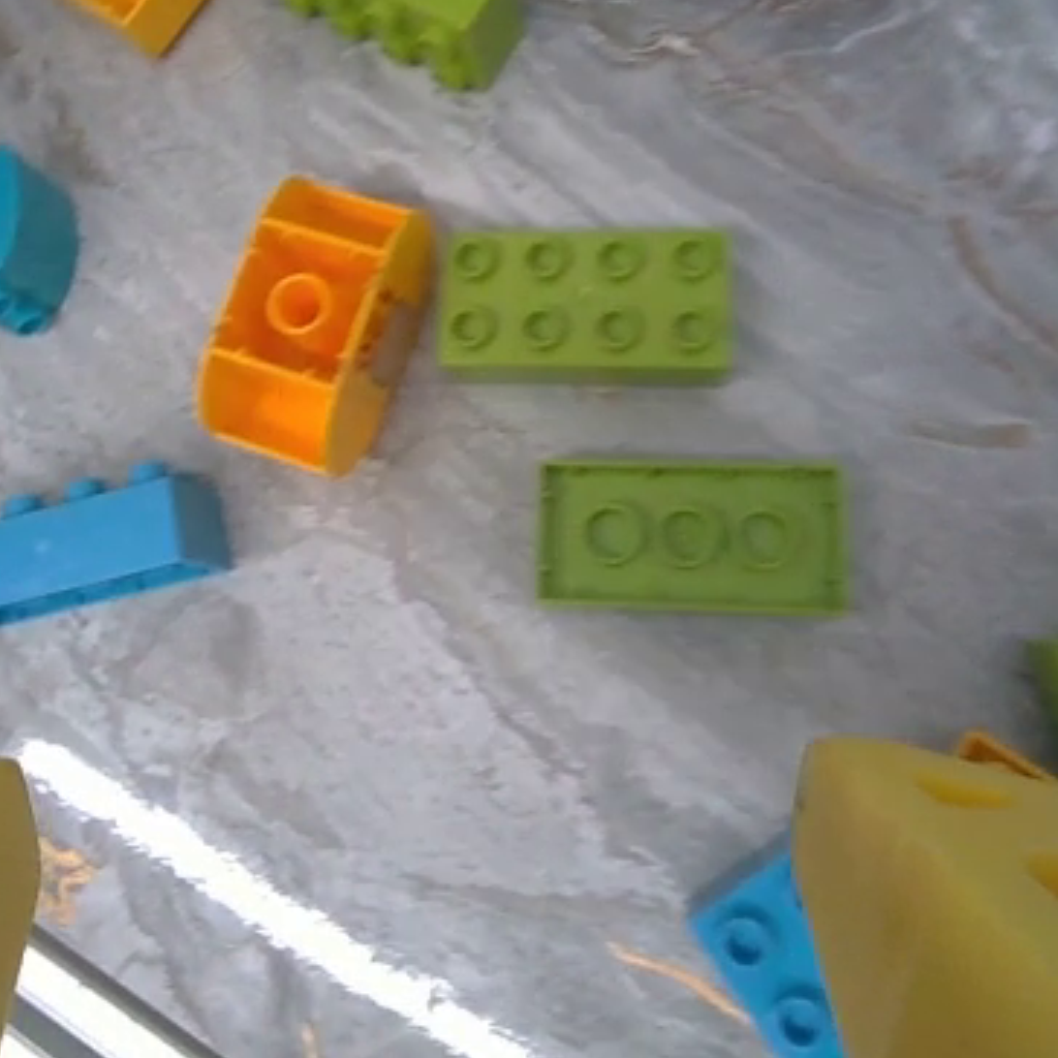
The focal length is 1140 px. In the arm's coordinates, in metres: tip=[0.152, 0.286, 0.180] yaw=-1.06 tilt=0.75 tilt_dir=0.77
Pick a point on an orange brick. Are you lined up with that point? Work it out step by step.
Orange brick: pixel (312, 321)
Where the gripper would land if it went straight down: (586, 738)
Offset right in the image: about -0.052 m
Offset up in the image: about 0.090 m
Image right, in the arm's axes = (cos(yaw), sin(yaw)) = (cos(-1.06), sin(-1.06)) = (0.489, -0.872)
Image up, in the arm's axes = (-sin(yaw), cos(yaw)) = (0.872, 0.489)
Move = offset right * image right + offset up * image up = -0.052 * (0.489, -0.872) + 0.090 * (0.872, 0.489) = (0.053, 0.089) m
Target = tip + move = (0.152, 0.286) + (0.053, 0.089) = (0.205, 0.375) m
Length of the move = sqrt(0.053^2 + 0.089^2) = 0.104 m
Lined up (within 0.02 m)? 0.104 >= 0.02, so no
